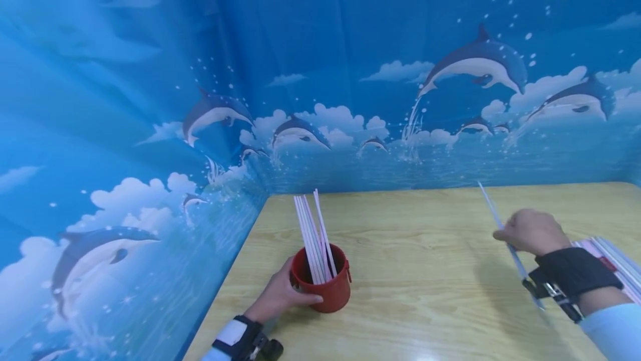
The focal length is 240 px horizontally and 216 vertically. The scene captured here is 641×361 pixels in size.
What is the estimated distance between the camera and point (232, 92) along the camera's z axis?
1.793ft

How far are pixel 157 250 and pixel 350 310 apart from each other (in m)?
0.373

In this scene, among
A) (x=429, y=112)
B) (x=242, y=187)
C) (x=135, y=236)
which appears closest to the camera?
(x=135, y=236)

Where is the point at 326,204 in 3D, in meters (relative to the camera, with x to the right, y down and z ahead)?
(0.014, 0.079, 0.718)

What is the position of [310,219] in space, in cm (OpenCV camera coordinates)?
(-2.1, 8.1, 45.5)

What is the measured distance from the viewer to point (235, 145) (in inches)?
24.06

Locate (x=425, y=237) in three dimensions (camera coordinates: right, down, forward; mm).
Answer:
(246, 149, 563)

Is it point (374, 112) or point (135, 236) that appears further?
point (374, 112)

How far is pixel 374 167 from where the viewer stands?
66.1 cm

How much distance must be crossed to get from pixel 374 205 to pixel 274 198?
0.304m

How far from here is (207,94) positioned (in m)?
0.503

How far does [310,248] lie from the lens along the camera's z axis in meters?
0.447

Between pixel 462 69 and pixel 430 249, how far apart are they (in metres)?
0.414

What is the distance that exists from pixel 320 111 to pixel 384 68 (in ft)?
0.538

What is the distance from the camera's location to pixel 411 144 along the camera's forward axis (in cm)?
58.7

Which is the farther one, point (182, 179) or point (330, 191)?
point (330, 191)

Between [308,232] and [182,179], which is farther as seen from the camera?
[182,179]

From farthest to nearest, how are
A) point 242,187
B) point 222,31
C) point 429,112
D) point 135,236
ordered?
1. point 242,187
2. point 429,112
3. point 222,31
4. point 135,236

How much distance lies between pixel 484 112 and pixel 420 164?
18.9 cm

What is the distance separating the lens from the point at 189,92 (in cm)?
46.6

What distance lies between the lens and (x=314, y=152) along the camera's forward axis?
0.648 meters

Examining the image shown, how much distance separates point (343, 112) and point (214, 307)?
0.538 metres

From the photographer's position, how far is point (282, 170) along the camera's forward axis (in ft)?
2.336
